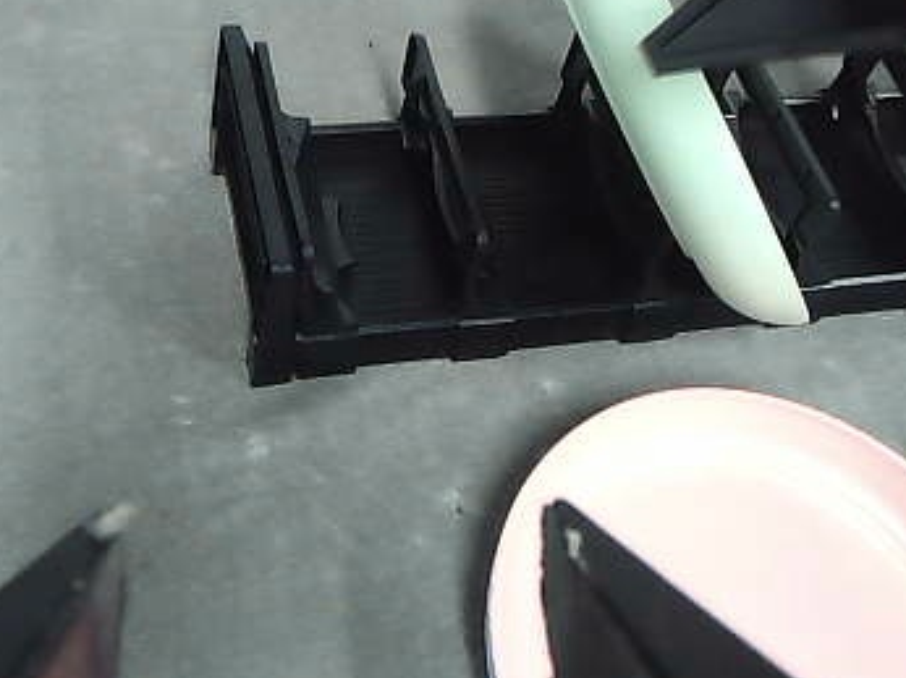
- axial distance tip to the rack at (370, 247) (inches): 14.1
- the pink plate at (786, 600) depth along approach from the jaw tips (inches): 10.2
- sideways and up-down gripper shift to the pink plate at (786, 600) (inches): right by 6.4, then down by 7.8
- the green plate at (669, 153) lateral offset from the jaws (inches): right by 4.1
